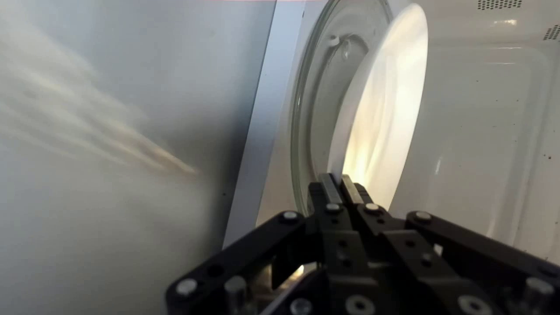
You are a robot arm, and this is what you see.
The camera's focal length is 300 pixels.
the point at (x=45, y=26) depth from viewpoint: 5 inches
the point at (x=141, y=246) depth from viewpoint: 8 inches
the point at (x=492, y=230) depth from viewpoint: 15 inches
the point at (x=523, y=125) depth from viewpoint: 14 inches
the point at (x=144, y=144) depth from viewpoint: 7 inches
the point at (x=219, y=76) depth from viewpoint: 9 inches
